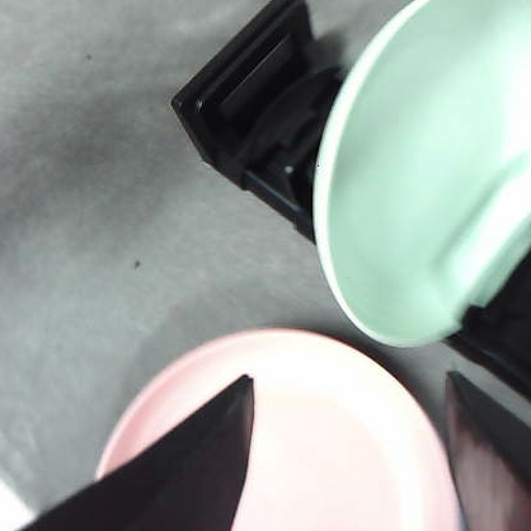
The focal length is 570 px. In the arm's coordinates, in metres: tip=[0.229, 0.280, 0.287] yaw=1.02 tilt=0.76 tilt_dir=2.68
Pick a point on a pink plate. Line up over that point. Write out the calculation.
Pink plate: at (347, 482)
Going straight down, the gripper lands at: (375, 455)
Error right in the picture ~ -0.018 m
Error up in the picture ~ -0.015 m
Picture right, in the arm's axes = (cos(yaw), sin(yaw)) = (cos(1.02), sin(1.02)) = (0.523, 0.852)
Picture up, in the arm's axes = (-sin(yaw), cos(yaw)) = (-0.852, 0.523)
Move = error right * picture right + error up * picture up = -0.018 * (0.523, 0.852) + (-0.015) * (-0.852, 0.523) = (0.003, -0.023) m
Goal = tip + move = (0.229, 0.280) + (0.003, -0.023) = (0.232, 0.257) m
Distance to move = sqrt(0.003**2 + (-0.023)**2) = 0.023 m
Lined up to begin with (within 0.02 m)? 0.023 >= 0.02, so no
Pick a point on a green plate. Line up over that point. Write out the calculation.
Green plate: at (443, 151)
Going straight down, the gripper lands at: (375, 455)
Error right in the picture ~ 0.043 m
Error up in the picture ~ 0.166 m
Picture right, in the arm's axes = (cos(yaw), sin(yaw)) = (cos(1.02), sin(1.02)) = (0.523, 0.852)
Picture up, in the arm's axes = (-sin(yaw), cos(yaw)) = (-0.852, 0.523)
Move = error right * picture right + error up * picture up = 0.043 * (0.523, 0.852) + 0.166 * (-0.852, 0.523) = (-0.119, 0.123) m
Goal = tip + move = (0.229, 0.280) + (-0.119, 0.123) = (0.110, 0.403) m
Distance to move = sqrt((-0.119)**2 + 0.123**2) = 0.171 m
Lined up to begin with (within 0.02 m)? 0.171 >= 0.02, so no
